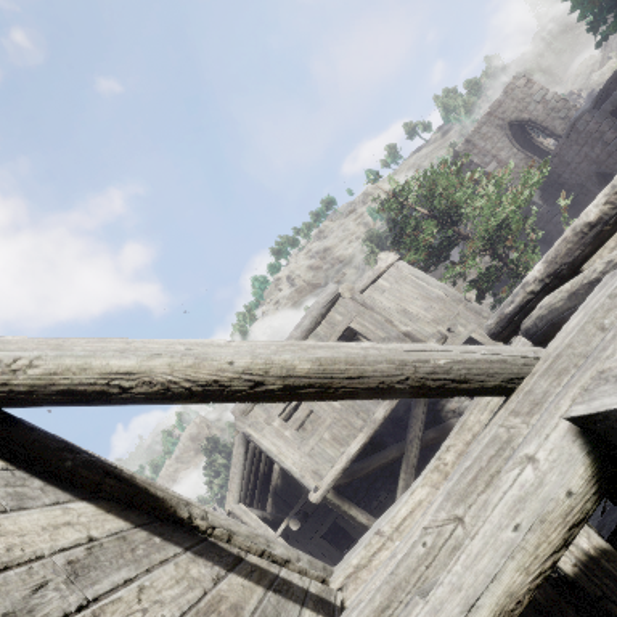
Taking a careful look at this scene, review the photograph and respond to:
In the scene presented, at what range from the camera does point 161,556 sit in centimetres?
344

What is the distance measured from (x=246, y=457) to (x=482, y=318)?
26.9 ft

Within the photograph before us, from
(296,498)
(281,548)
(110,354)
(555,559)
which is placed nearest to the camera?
(555,559)

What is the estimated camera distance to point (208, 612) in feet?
10.3

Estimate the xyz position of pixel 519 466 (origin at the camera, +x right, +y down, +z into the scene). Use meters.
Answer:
(1.07, 0.82, 2.58)

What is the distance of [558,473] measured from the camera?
2457 mm

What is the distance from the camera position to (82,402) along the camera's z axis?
3.19 meters

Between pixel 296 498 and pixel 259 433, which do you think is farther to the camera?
pixel 296 498

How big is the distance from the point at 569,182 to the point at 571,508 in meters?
29.8

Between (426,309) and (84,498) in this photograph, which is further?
(426,309)

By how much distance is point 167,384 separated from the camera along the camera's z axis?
10.9 ft

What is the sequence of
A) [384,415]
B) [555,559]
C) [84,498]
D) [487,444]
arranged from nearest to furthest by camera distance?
[555,559]
[84,498]
[487,444]
[384,415]

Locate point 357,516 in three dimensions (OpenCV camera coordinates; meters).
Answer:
(1.28, 5.47, 12.91)

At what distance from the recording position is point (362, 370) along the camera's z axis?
3.82 metres

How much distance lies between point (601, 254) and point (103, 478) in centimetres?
668

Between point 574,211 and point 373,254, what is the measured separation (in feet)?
134

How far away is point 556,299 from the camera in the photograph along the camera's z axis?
5.88m

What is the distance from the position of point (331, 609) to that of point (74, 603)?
3.55 metres

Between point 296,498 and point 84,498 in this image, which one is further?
point 296,498

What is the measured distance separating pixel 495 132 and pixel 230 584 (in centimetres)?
3166

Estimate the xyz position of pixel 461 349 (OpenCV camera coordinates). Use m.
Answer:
(1.25, 0.36, 4.26)

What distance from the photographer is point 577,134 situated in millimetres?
25748

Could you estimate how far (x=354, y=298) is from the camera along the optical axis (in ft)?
45.2
